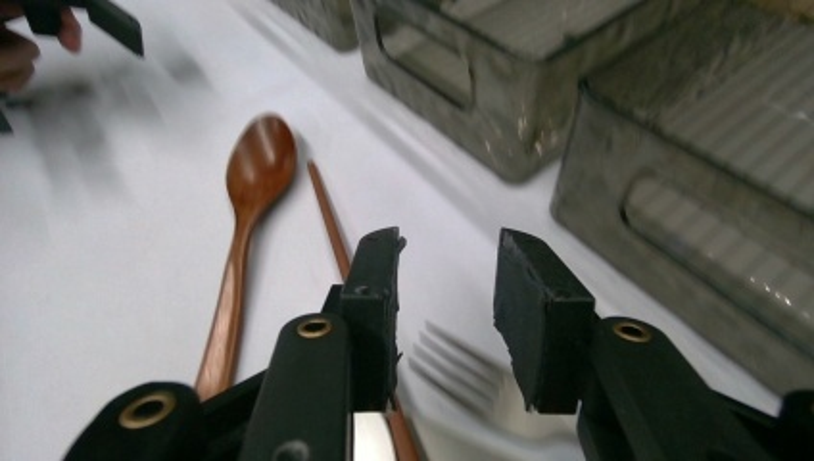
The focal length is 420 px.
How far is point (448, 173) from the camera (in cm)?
23.5
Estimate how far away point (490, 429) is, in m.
0.158
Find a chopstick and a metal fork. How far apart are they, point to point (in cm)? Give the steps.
Chopstick: pixel (396, 421), depth: about 15.2 cm
Metal fork: pixel (455, 369), depth: about 17.2 cm
Offset in the image plane: about 2.7 cm
Depth offset = 17.2 - 15.2 = 2.0 cm
Distance = sqrt(offset in the image plane^2 + depth offset^2) = sqrt(2.7^2 + 2.0^2) = 3.4 cm
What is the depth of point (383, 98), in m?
0.281
